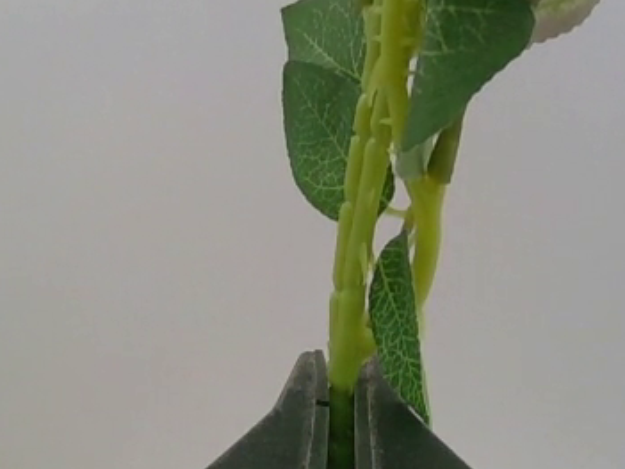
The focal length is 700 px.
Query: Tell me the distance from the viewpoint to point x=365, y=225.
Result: I'd say 0.111 m.
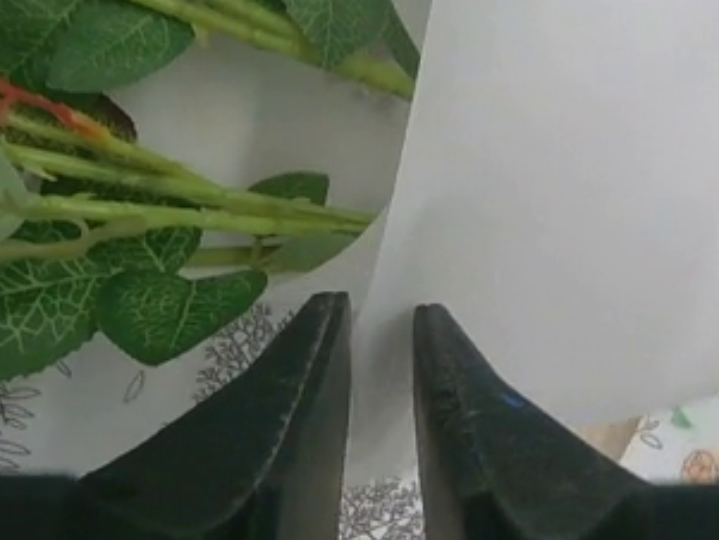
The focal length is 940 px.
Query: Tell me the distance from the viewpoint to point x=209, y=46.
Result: I'd say 0.225 m.
